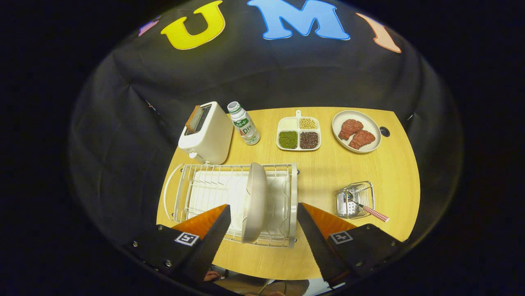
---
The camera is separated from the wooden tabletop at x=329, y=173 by thirty-nine centimetres.
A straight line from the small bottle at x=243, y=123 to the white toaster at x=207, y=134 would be twelve centimetres long.
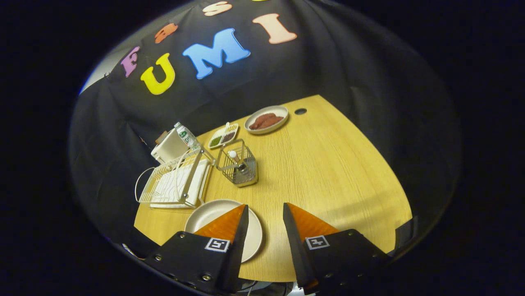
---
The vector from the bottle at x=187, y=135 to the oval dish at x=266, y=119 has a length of thirty-nine centimetres.
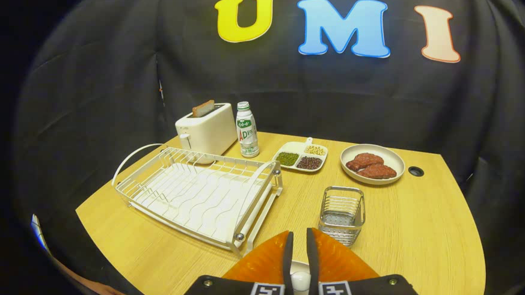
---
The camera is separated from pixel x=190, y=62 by eighty-eight centimetres.
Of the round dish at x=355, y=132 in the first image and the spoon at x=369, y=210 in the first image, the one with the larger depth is the round dish.
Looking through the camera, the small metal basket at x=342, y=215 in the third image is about thirty-six centimetres away.
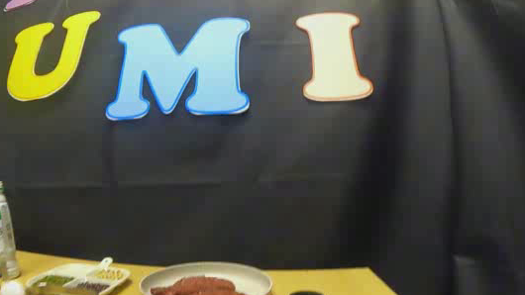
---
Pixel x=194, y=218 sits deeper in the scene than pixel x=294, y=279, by fourteen centimetres.
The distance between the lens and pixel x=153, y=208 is sixty-eight centimetres.
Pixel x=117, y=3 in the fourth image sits eighty centimetres from the camera.
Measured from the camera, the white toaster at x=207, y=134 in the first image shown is thirty-eight centimetres away.
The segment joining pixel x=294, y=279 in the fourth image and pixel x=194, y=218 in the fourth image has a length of twenty-seven centimetres.
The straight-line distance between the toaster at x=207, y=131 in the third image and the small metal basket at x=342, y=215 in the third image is forty-six centimetres.
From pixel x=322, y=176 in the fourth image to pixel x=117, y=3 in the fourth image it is eighty centimetres.
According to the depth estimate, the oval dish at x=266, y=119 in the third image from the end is fifty-seven centimetres from the camera.
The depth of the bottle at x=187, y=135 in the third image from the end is fifty-seven centimetres.
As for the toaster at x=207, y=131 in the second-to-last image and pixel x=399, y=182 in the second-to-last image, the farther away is the toaster at x=207, y=131 in the second-to-last image.
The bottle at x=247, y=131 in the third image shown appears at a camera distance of sixty-one centimetres.
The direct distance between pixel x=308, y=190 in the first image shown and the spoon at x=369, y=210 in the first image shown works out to twenty centimetres.
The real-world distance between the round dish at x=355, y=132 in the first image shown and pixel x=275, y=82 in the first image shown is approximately forty centimetres.
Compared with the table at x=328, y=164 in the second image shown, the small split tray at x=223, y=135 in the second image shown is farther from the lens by thirty-two centimetres.
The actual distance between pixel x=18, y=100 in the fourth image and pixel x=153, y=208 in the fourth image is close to fifty-seven centimetres.
